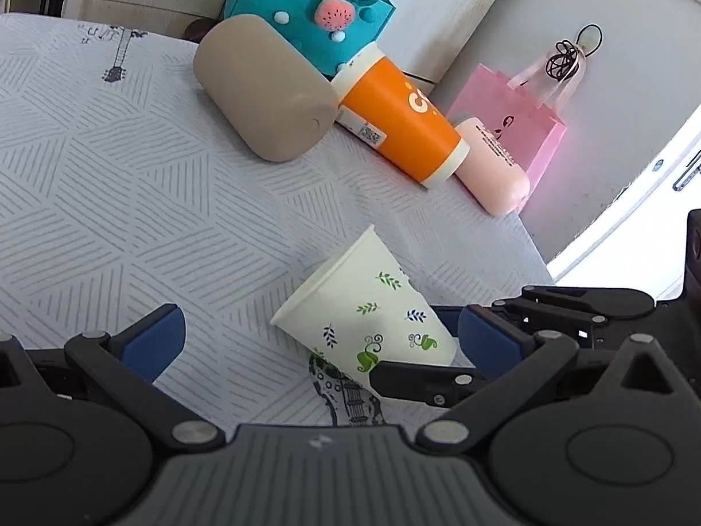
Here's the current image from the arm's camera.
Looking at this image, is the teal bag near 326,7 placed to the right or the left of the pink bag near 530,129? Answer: left
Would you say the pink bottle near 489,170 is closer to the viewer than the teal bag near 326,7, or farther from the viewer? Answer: closer
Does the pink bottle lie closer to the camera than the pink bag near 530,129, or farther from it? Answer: closer
